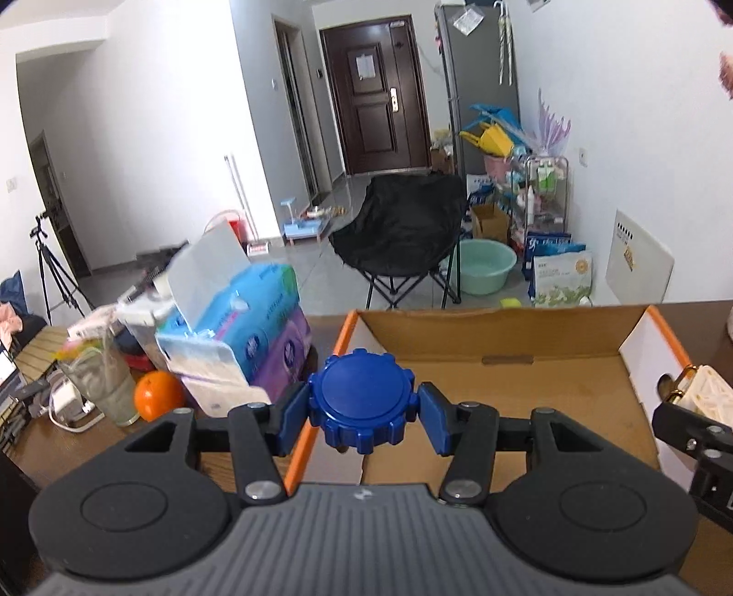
How far is the open cardboard box at (503, 339) from me, looking through this camera, in metres? 0.34 m
How far is the grey fridge at (476, 73) from me, looking through this camera, in metres? 2.15 m
Find the real distance, not the image one, between the dark brown door at (378, 96) and the blue cap at (362, 400). Answer in metres. 4.62 m
The black folding chair at (403, 229) is further than the blue cap at (362, 400) by how much, in metres? 1.42 m
Which is farther out, the dark brown door at (378, 96) or the green basin at (485, 266)? The dark brown door
depth of the spot at pixel (576, 148)
Answer in metres. 1.37 m
Camera-to-spot at pixel (501, 283) range, in metres? 1.71 m
Which lies at a shorter distance from the camera: the spot at pixel (292, 152) or the spot at pixel (511, 176)? The spot at pixel (511, 176)
